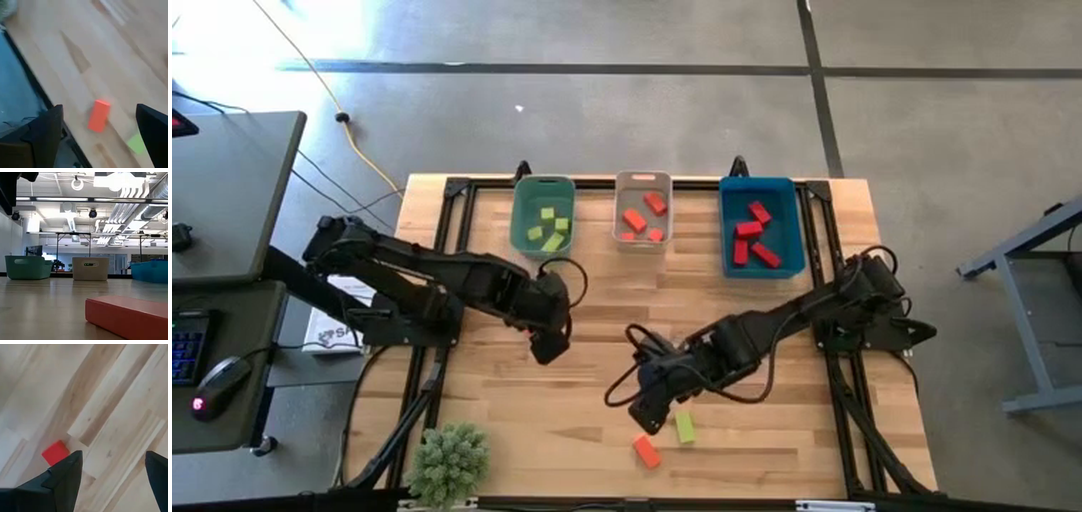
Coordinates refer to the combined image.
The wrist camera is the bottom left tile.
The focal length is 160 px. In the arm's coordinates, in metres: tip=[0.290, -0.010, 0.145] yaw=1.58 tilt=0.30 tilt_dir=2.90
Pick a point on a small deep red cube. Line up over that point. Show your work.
Small deep red cube: pixel (55, 452)
Spot straight below the gripper: (102, 437)
Gap right in the picture ≈ -0.072 m
Gap up in the picture ≈ -0.019 m
Picture right, in the arm's axes = (cos(yaw), sin(yaw)) = (cos(1.58), sin(1.58)) = (-0.009, 1.000)
Picture up, in the arm's axes = (-sin(yaw), cos(yaw)) = (-1.000, -0.009)
Move = gap right · picture right + gap up · picture up = -0.072 · (-0.009, 1.000) + (-0.019) · (-1.000, -0.009) = (0.020, -0.072) m
New position = tip + move = (0.290, -0.010) + (0.020, -0.072) = (0.310, -0.082) m
Length of the move = √(0.020² + (-0.072)²) = 0.075 m
Lined up before the move (within 0.02 m)? 0.075 ≥ 0.02, so no
